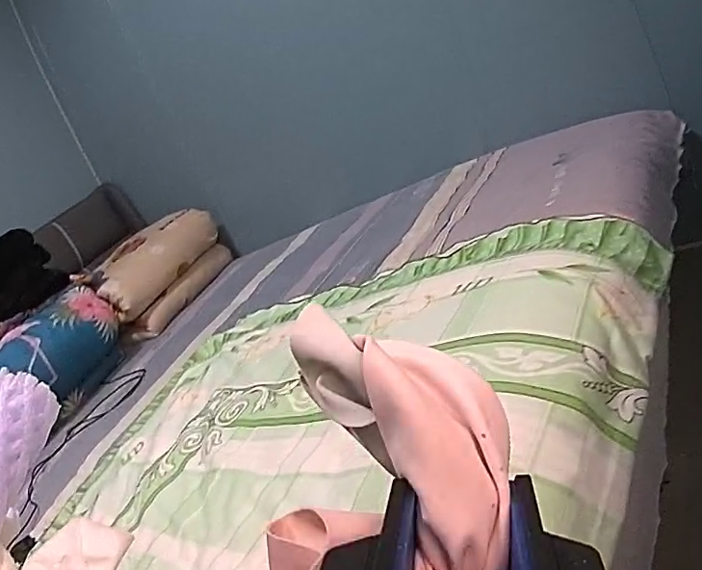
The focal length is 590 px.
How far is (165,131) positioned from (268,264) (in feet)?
2.881

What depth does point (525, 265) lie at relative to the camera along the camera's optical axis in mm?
787

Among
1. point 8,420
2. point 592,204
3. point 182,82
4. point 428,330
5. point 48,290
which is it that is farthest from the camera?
point 182,82

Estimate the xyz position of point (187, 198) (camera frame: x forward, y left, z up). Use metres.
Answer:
(2.576, 0.741, 0.390)

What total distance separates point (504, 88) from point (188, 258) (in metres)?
1.358

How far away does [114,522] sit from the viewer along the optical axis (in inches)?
33.63

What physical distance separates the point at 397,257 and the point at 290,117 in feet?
3.271

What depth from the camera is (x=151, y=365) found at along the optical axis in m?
1.757

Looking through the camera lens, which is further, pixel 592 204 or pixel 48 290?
pixel 48 290

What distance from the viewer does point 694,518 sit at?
0.842 metres

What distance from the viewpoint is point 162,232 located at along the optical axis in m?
2.320

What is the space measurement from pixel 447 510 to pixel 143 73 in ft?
8.480

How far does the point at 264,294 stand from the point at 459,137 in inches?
30.75

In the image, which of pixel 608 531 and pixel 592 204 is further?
pixel 592 204

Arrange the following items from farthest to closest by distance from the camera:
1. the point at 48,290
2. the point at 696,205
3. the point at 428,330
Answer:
the point at 48,290, the point at 696,205, the point at 428,330

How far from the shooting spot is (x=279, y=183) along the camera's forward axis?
7.492 ft

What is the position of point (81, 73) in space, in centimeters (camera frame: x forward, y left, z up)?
(250.8, 132.3, 101.7)

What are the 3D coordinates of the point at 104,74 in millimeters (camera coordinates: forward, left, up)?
(2441, 1161, 969)

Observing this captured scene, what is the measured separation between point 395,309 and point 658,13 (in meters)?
1.165

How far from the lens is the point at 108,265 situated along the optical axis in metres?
2.155

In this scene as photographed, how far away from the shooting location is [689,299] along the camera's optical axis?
4.560ft

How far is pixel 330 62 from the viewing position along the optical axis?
191.2 centimetres

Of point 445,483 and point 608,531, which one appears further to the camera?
point 608,531
